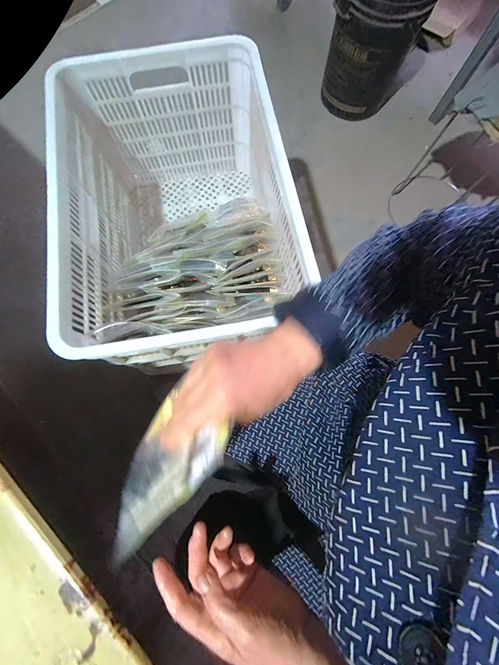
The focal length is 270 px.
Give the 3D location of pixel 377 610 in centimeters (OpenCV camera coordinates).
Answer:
(7.8, 17.0, 16.2)

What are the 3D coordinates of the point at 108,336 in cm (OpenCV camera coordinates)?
(-27.5, 0.8, 51.9)

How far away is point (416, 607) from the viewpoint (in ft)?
0.50

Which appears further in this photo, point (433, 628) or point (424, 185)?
point (424, 185)

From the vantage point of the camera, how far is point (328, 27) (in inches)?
50.25

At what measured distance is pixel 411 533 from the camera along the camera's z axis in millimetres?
160

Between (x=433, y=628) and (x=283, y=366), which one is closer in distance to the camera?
(x=433, y=628)

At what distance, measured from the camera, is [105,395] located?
1.17 m

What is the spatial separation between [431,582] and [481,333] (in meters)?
0.14

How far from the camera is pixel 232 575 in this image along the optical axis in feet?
0.91

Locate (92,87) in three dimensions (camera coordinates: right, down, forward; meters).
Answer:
(-0.329, -0.513, 0.557)

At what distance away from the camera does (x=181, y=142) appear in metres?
0.71

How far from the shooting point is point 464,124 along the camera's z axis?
3.357 feet

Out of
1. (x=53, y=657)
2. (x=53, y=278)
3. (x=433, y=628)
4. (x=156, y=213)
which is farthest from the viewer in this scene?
(x=156, y=213)

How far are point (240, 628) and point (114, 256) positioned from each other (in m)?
0.67

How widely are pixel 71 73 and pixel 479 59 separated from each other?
1.31 metres

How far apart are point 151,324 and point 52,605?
386mm

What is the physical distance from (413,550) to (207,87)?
829mm

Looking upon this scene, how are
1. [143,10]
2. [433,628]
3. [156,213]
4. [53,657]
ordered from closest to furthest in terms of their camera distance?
[433,628] < [53,657] < [156,213] < [143,10]

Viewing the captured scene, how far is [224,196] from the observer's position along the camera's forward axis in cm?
79.9

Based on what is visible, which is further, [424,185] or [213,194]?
[424,185]

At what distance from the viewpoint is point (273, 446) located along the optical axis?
1.399 feet

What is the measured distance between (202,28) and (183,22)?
4.10 inches
